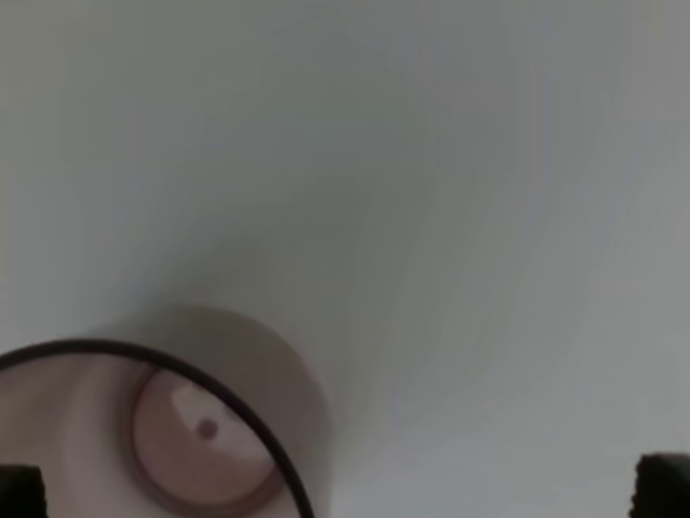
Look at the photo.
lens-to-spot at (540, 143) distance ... 242 millimetres
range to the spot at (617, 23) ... 241 millimetres
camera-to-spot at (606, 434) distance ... 244 millimetres
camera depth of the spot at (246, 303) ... 246 millimetres
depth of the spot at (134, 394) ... 246 millimetres
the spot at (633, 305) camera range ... 243 millimetres
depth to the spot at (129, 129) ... 245 millimetres
